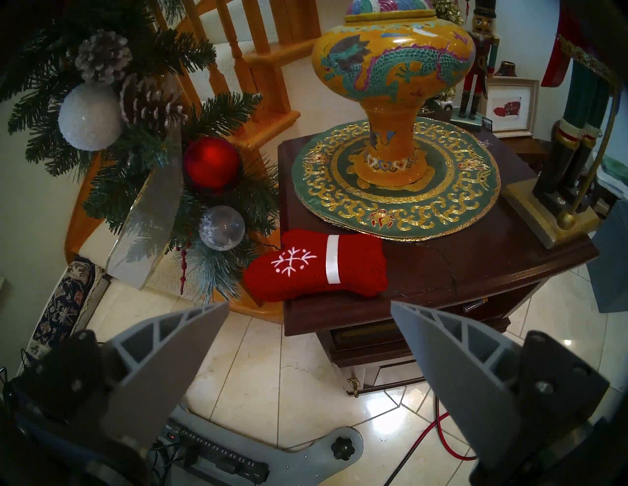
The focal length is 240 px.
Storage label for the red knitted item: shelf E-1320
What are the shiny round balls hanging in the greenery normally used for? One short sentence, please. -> They are ornaments used for Christmas decoration.
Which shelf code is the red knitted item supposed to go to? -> Shelf E-1320
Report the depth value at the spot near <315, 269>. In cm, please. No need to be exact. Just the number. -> 19
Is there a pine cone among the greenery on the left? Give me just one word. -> Yes
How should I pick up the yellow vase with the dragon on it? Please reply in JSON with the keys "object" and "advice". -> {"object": "yellow dragon vase", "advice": "Treat it as fragile: support the base, hold the body steady with both hands, and lift it slowly."}
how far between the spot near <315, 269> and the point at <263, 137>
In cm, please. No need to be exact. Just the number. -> 66
